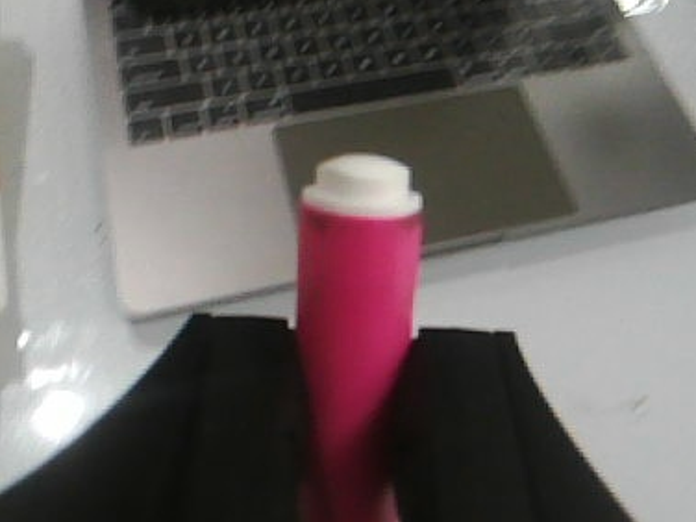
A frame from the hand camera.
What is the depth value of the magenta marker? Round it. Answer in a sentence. The camera is separated from the magenta marker by 11 cm.
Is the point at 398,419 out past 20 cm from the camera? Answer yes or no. No
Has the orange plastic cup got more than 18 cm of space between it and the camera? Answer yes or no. I can't answer that: there isn't an orange plastic cup in the photo.
